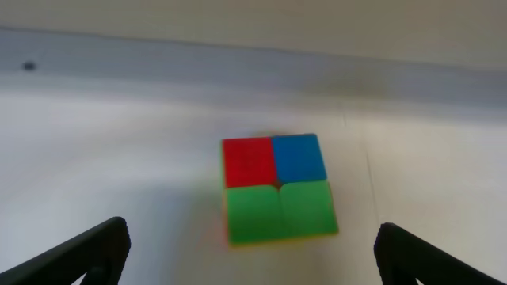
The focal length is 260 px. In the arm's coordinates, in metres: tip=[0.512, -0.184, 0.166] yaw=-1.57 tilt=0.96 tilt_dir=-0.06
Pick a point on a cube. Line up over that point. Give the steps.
Cube: at (277, 188)
Where the gripper would land: (248, 232)
Gap right in the image ~ 0.014 m
Gap up in the image ~ 0.020 m
Image right, in the arm's axes = (cos(yaw), sin(yaw)) = (cos(-1.57), sin(-1.57)) = (0.001, -1.000)
Image up, in the arm's axes = (-sin(yaw), cos(yaw)) = (1.000, 0.001)
Move = gap right * image right + gap up * image up = 0.014 * (0.001, -1.000) + 0.020 * (1.000, 0.001) = (0.020, -0.014) m
Goal = tip + move = (0.512, -0.184) + (0.020, -0.014) = (0.532, -0.198) m
Distance to move = sqrt(0.020**2 + (-0.014)**2) = 0.024 m
Lined up before moving (within 0.02 m)? 0.024 >= 0.02, so no
